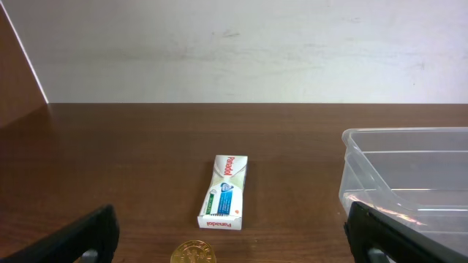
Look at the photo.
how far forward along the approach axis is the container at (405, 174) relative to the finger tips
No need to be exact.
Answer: 19 cm ahead.
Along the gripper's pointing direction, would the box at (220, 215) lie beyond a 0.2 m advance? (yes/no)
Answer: no
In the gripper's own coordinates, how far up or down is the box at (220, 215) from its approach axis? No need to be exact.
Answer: In the end effector's frame, the vertical correction needed to align with the box at (220, 215) is 13 cm down.
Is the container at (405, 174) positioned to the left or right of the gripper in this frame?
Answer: Right, judging by the image.
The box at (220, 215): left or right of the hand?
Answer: Left, I think.
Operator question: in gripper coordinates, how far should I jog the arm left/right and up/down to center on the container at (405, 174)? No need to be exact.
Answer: It's 23 cm right and 12 cm down in the gripper's frame.
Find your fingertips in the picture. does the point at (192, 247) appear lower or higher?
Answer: The point at (192, 247) is lower in the picture.
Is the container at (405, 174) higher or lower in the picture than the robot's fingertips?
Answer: The container at (405, 174) is higher in the picture.
